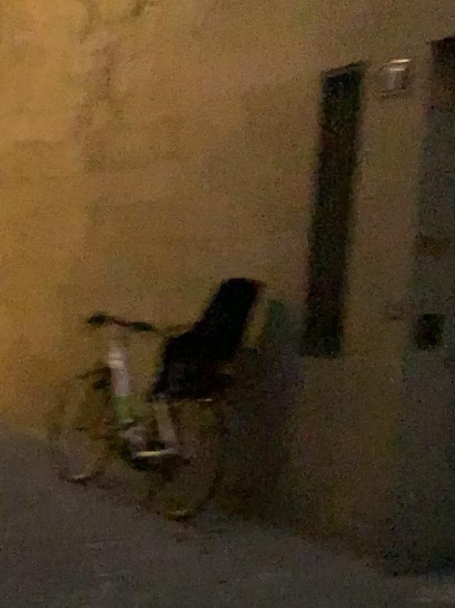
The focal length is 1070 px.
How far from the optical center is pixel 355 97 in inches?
196

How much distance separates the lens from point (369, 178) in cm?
492

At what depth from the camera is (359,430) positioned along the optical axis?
16.0 ft

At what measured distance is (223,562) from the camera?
4.90 meters

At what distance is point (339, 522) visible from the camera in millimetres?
4934

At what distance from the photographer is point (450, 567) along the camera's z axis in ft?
15.7
